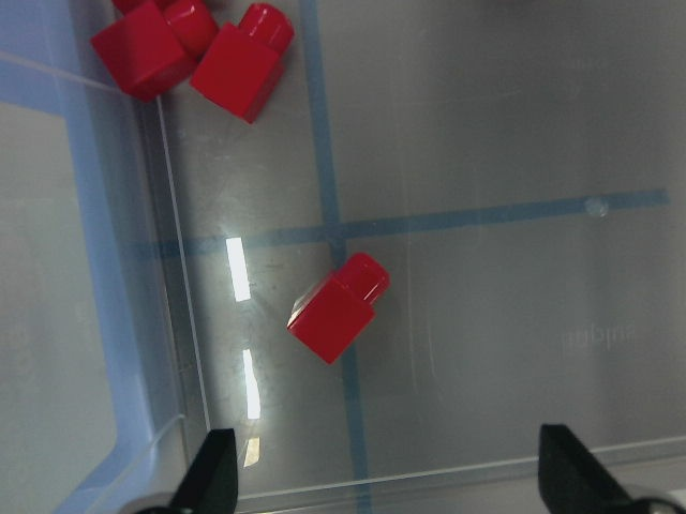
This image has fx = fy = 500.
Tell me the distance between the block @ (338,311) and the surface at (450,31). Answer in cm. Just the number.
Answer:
16.8
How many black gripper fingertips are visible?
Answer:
Two
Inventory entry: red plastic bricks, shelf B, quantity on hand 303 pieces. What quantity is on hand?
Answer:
There are 303 pieces on hand.
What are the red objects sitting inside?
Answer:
Bin
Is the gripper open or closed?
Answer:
Open
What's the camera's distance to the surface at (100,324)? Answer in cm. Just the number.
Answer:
22.1
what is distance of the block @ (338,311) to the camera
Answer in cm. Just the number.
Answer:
25.9
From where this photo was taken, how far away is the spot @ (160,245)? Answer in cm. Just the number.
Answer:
28.6
